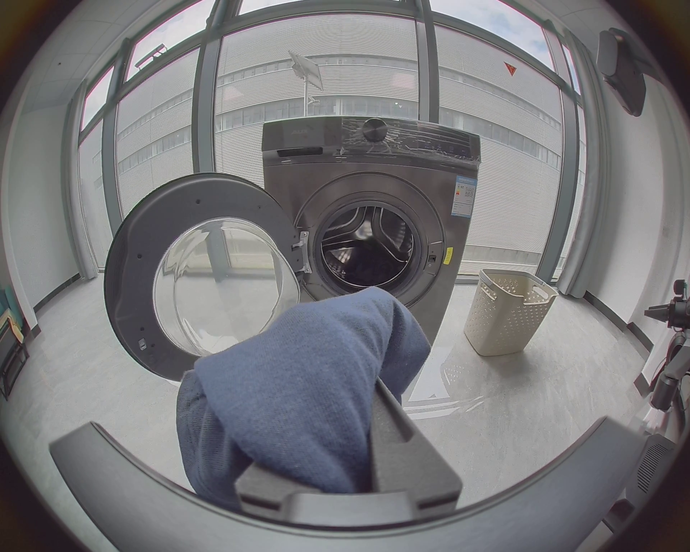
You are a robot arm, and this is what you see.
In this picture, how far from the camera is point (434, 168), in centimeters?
40.8 cm
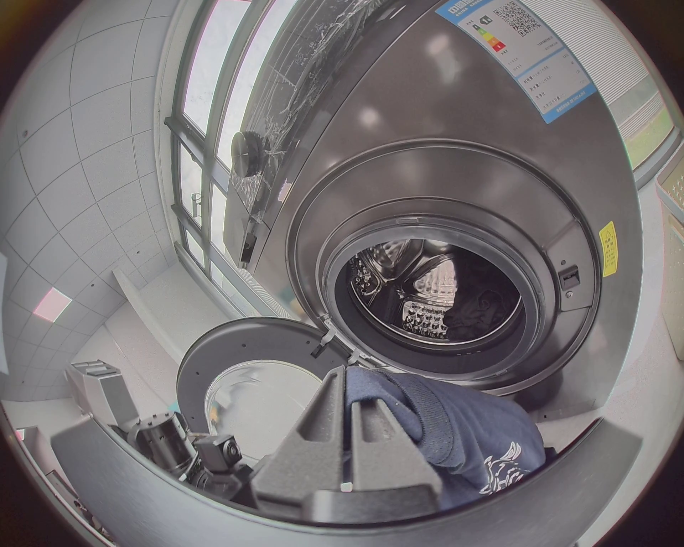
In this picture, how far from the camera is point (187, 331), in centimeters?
267.3 cm
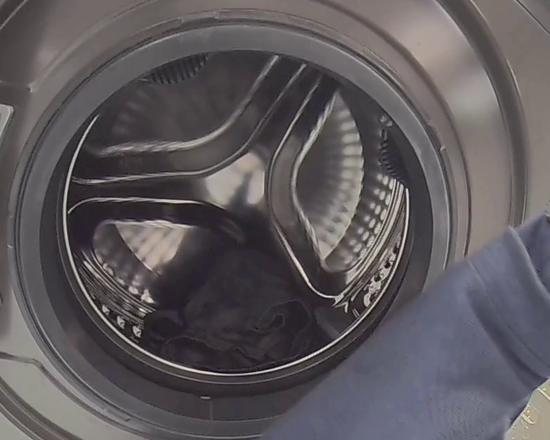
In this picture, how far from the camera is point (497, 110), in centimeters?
24.2 cm
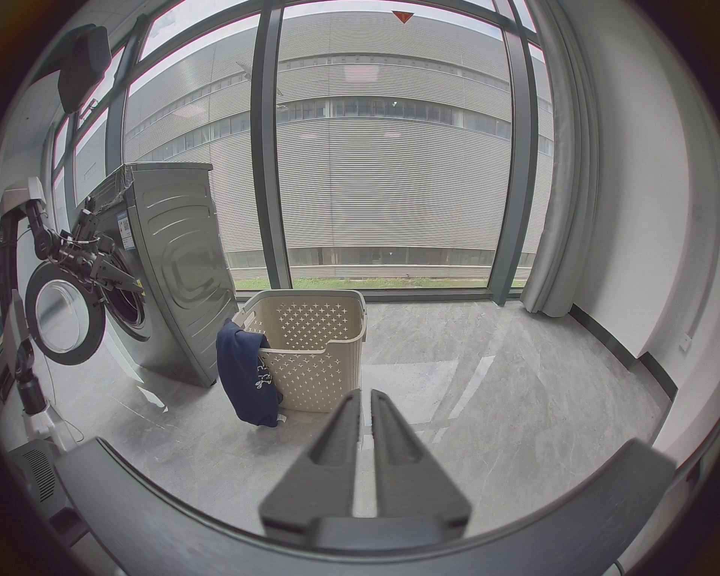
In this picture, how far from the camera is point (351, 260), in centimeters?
122.8 cm
